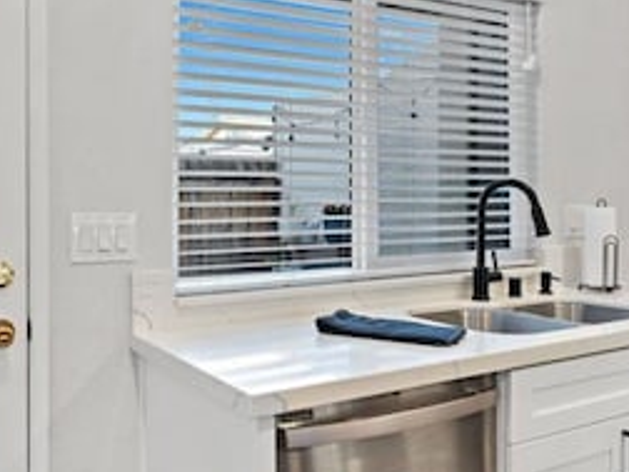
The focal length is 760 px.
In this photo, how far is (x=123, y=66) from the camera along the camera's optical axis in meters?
1.96

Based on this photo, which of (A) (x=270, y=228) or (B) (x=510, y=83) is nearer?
(A) (x=270, y=228)

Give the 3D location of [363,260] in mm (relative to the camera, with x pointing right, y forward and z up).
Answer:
(157, 2520, -79)

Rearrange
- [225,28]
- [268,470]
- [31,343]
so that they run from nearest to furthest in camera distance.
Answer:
[268,470] < [31,343] < [225,28]

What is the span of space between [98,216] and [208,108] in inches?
17.9

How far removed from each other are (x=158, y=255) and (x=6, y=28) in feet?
2.26

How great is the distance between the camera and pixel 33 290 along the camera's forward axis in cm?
184

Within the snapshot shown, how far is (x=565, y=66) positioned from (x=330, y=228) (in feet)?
4.05

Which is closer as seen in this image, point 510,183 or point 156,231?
point 156,231

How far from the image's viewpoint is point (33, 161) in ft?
5.99

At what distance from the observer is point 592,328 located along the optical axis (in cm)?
207

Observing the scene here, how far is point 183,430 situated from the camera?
1.78 meters

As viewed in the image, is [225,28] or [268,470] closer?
[268,470]

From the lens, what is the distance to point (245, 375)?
160 cm

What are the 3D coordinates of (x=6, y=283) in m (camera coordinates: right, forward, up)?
(-0.74, 1.79, -0.11)

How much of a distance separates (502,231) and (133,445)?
159 centimetres

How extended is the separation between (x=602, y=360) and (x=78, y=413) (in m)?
1.36

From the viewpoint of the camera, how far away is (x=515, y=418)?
185cm

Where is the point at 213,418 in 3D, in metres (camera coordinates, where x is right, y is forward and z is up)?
(-0.22, 1.64, -0.39)

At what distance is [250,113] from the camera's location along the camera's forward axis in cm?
224

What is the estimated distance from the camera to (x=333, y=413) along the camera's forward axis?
1587 mm

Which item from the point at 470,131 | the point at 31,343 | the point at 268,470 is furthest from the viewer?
the point at 470,131

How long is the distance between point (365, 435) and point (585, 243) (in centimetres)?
159
